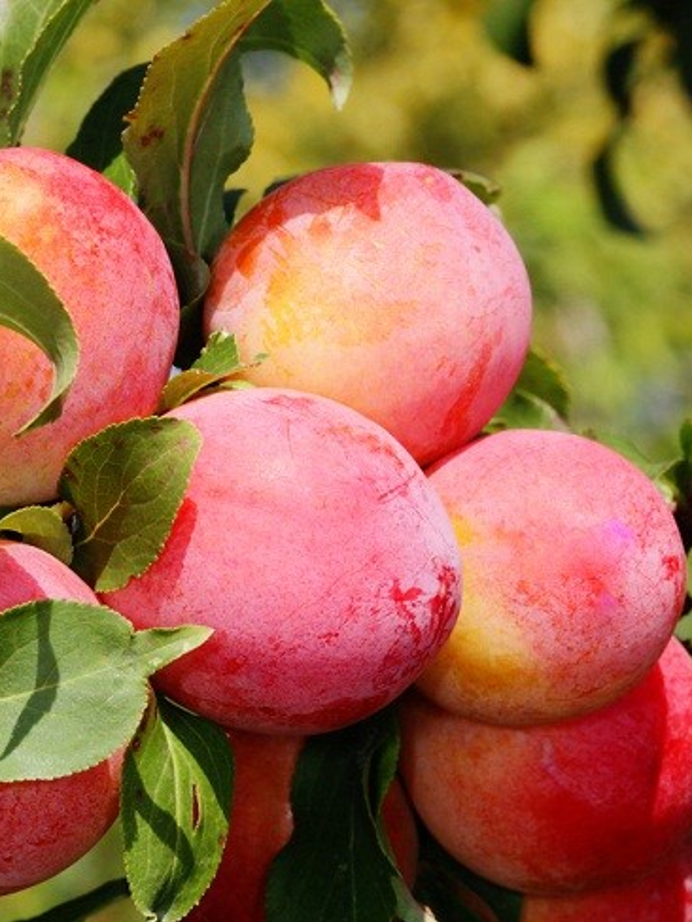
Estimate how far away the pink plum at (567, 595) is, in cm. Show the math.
Edges: (547, 430), (547, 723)
Actual size: about 4.2 cm
Apparent size = 723 - 430 = 293 px
Focal length: about 3680 px
Depth = focal length * actual size / apparent size = 3680 * 4.2 / 293 = 52.8 cm
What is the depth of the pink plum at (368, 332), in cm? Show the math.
Edges: (230, 232), (520, 371)
Actual size: about 4.6 cm
Apparent size = sqrt((520 - 230)^2 + (371 - 232)^2) = 322 px
Depth = focal length * actual size / apparent size = 3680 * 4.6 / 322 = 52.6 cm
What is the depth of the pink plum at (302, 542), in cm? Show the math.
Edges: (102, 596), (461, 596)
Actual size: about 4.9 cm
Apparent size = 461 - 102 = 359 px
Depth = focal length * actual size / apparent size = 3680 * 4.9 / 359 = 50.2 cm
